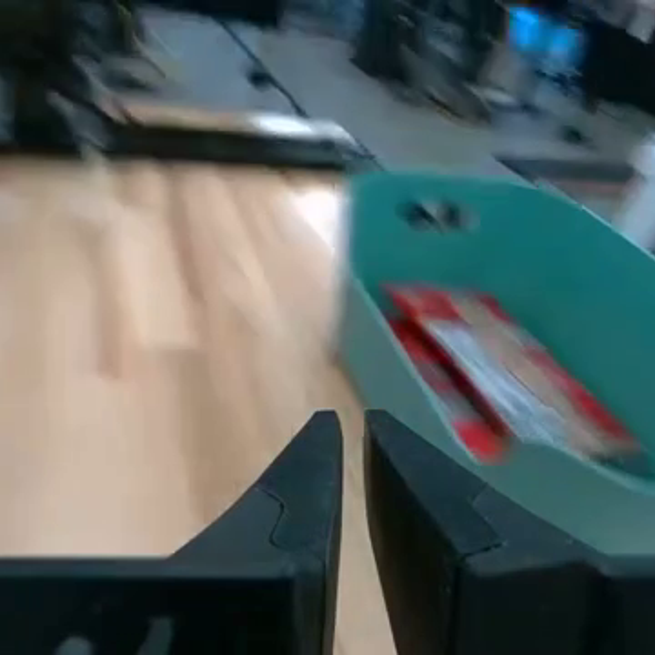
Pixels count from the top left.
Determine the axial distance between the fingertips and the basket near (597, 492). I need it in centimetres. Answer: 8.2cm
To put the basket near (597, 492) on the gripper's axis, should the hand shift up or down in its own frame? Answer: down
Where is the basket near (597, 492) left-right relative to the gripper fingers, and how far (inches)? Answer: right: 3.8in
